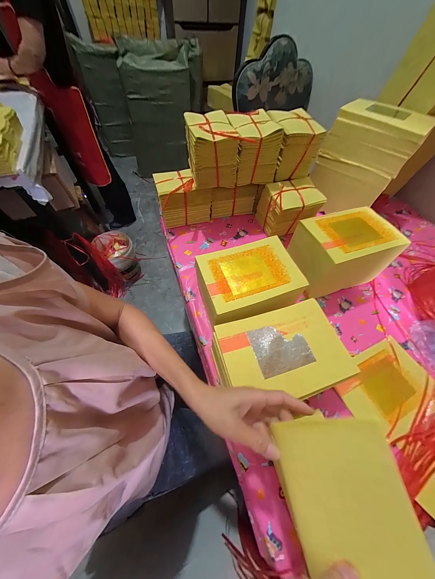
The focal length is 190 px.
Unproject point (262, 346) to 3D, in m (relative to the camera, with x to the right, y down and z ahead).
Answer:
(0.086, 0.110, 0.374)

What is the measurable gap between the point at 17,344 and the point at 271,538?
0.481m

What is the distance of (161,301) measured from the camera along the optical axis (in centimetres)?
136.1

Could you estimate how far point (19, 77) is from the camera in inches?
40.24

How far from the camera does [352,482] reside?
0.209 meters

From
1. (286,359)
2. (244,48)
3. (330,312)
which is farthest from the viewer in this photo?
(244,48)

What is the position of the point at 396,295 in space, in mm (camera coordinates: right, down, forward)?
(545, 19, 590)

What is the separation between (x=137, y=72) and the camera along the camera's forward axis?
62.27 inches

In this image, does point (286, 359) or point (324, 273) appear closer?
point (286, 359)

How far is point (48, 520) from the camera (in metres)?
0.156

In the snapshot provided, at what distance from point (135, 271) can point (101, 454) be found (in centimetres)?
129.4

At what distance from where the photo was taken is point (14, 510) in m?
0.140

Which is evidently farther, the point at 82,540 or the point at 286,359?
the point at 286,359

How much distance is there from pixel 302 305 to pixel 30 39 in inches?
63.46

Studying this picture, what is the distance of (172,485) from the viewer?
47.0cm

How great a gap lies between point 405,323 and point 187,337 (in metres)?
0.672

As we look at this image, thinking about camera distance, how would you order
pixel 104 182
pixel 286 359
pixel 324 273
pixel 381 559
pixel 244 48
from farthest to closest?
pixel 244 48
pixel 104 182
pixel 324 273
pixel 286 359
pixel 381 559

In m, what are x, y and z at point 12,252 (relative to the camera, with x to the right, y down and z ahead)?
(-0.212, -0.038, 0.201)

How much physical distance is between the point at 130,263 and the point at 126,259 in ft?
0.269

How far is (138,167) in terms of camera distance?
2.325 meters

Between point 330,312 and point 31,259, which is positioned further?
point 330,312

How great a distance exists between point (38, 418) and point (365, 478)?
1.053 feet

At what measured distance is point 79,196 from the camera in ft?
3.790
